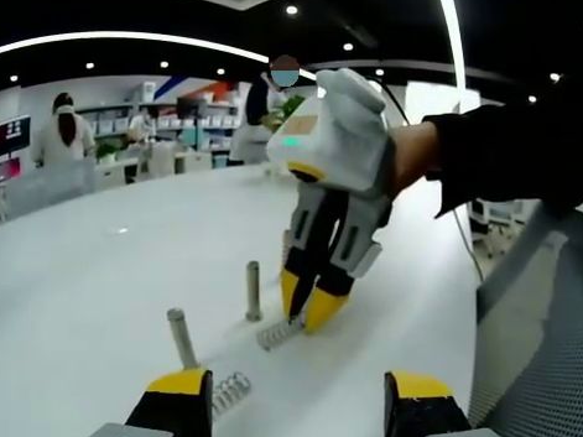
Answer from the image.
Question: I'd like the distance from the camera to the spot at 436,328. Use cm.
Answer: 22.1 cm.

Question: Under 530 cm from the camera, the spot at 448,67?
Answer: Yes.

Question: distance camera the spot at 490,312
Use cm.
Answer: 25.3 cm.

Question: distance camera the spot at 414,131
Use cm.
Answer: 20.3 cm.

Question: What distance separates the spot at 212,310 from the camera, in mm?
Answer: 244 mm.

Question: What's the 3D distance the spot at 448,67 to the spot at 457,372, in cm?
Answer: 490.8 cm.

